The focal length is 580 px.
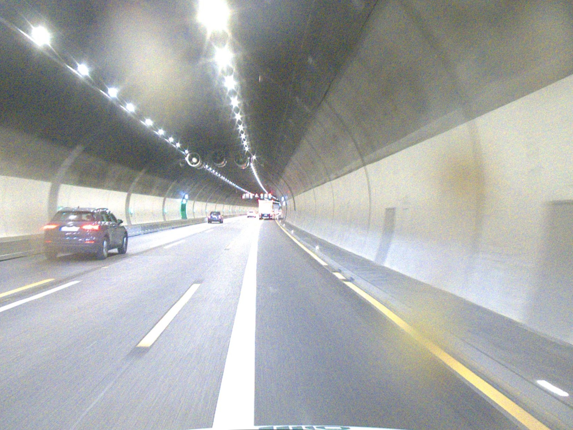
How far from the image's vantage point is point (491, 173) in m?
9.68

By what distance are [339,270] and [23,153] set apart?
20.3 m

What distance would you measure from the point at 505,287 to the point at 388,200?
873 cm

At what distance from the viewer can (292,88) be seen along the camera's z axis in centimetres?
2249

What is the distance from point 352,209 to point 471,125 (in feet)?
45.1

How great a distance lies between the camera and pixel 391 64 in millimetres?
12553

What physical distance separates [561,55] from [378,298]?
5296 mm

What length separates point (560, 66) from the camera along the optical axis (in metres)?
7.06

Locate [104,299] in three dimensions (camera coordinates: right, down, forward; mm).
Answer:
(-3248, 1425, 10243)

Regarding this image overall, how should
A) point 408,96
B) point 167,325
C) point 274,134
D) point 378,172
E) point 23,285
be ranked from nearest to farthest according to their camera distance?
point 167,325
point 23,285
point 408,96
point 378,172
point 274,134

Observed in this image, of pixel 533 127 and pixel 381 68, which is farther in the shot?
pixel 381 68

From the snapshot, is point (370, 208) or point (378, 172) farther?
point (370, 208)

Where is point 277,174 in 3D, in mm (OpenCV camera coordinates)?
(-1071, -4546, 68067)

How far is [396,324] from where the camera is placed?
324 inches

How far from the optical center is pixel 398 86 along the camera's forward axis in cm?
1309

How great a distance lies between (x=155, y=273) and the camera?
47.6ft

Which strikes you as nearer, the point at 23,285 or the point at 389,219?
the point at 23,285

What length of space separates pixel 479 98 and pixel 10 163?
25.4 metres

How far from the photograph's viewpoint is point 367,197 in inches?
810

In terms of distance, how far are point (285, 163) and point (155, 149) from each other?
12379mm

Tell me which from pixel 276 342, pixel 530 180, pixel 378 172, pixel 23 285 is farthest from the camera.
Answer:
pixel 378 172

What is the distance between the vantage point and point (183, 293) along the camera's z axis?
11.0 m

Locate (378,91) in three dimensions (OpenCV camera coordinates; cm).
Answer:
(229, -292, 1444)
